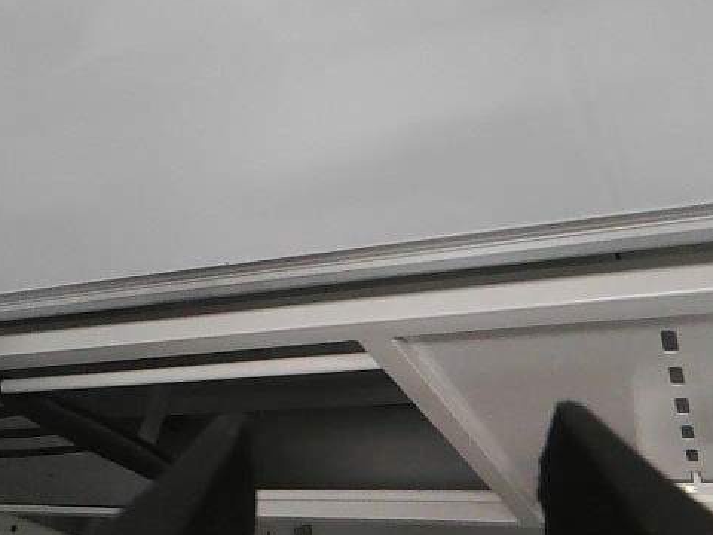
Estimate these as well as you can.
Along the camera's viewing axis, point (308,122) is 25.3 cm out.
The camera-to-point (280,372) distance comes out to 43.9 cm.
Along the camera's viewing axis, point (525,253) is 28.7 cm out.
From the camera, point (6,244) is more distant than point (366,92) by 11.4 cm.
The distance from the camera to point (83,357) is 44.5 cm.
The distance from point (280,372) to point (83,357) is 11.6 cm.
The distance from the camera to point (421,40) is 21.7 cm.
